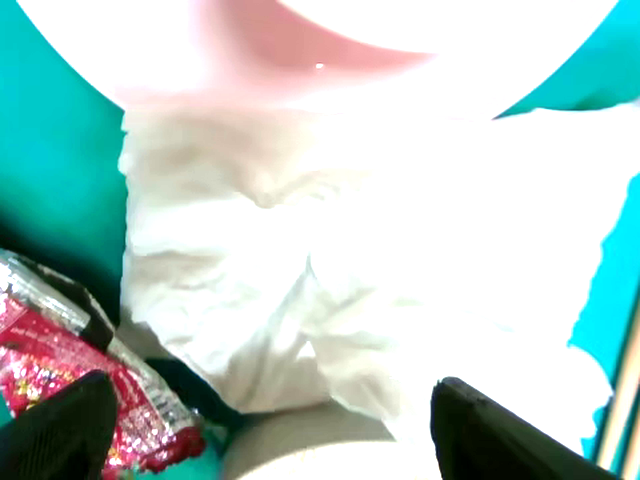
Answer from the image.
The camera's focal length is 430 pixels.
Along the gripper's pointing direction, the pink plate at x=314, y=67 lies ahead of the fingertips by 0.076 meters.
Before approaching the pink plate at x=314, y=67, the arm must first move 0.013 meters right and 0.062 meters up.
